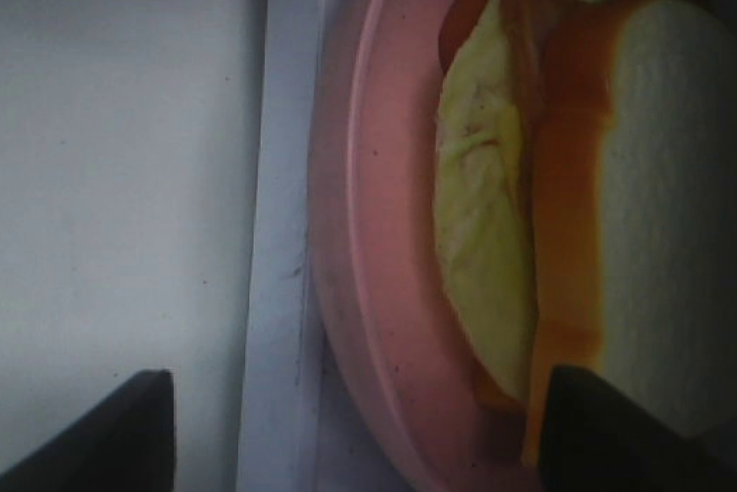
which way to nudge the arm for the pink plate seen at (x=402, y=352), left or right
Right
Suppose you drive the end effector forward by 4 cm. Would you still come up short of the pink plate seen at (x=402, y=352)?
Yes
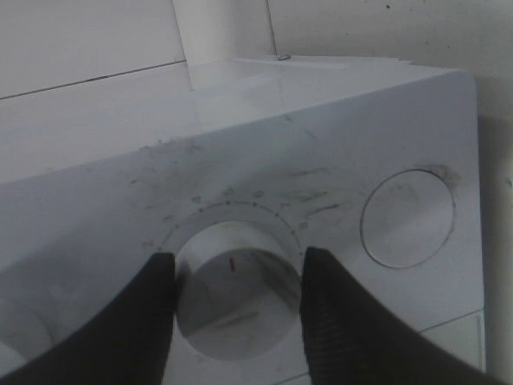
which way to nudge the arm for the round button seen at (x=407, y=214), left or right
Right
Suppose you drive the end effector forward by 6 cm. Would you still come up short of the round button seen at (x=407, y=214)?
No
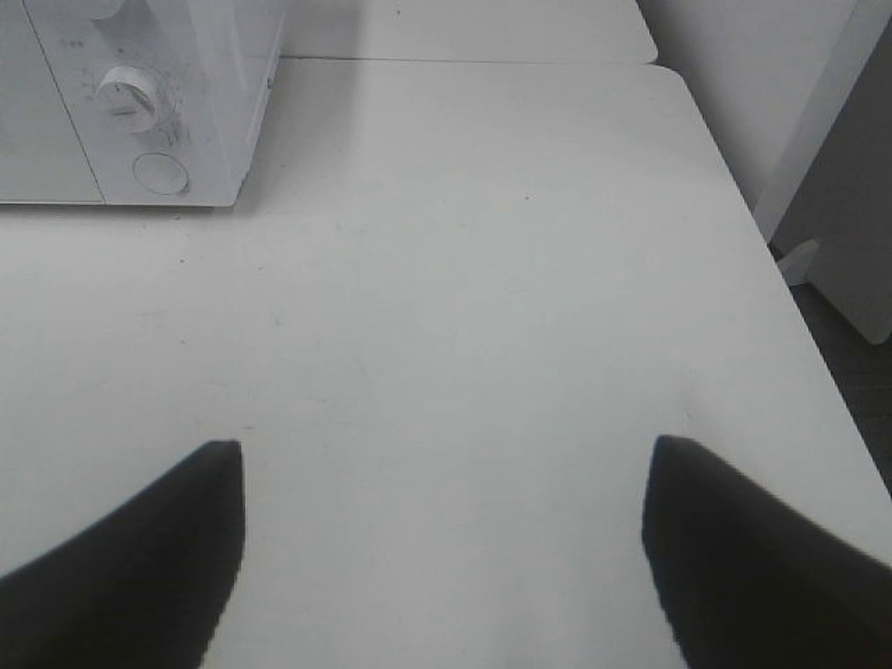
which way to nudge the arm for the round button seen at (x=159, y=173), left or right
Left
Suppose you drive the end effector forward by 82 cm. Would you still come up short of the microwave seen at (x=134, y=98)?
No
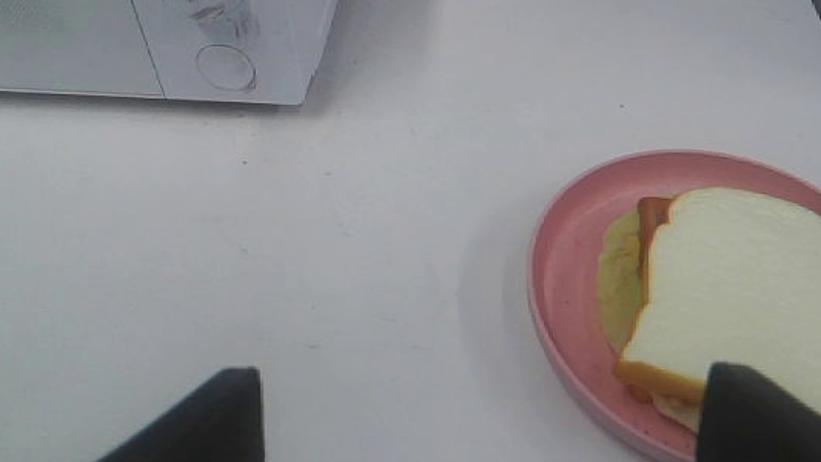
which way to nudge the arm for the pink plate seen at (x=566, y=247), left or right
Right
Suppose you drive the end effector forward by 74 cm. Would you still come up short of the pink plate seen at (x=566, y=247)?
No
